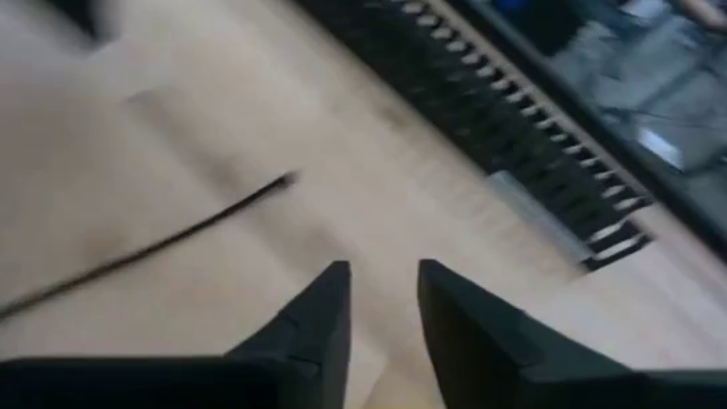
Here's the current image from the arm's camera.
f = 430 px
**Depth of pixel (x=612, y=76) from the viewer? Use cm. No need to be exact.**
263 cm

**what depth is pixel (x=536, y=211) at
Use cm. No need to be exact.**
31 cm

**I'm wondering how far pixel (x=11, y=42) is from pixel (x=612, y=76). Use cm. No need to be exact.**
304 cm

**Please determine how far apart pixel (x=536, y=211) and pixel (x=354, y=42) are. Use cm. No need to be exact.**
17 cm

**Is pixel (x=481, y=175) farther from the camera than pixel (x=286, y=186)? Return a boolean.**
true

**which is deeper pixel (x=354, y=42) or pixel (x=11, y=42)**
pixel (x=354, y=42)

